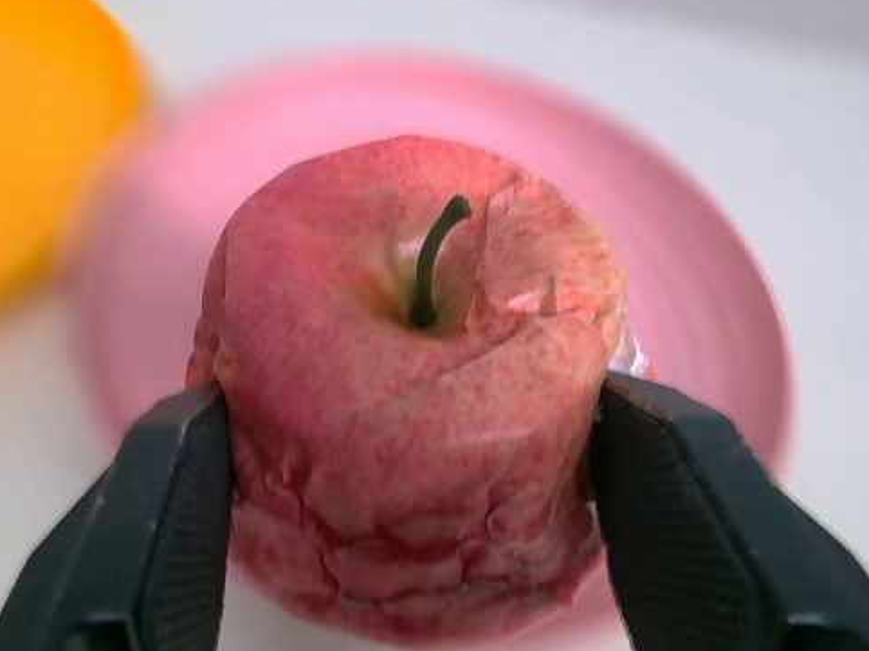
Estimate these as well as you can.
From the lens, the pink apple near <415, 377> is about 3 inches away.
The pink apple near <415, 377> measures 2 inches across.
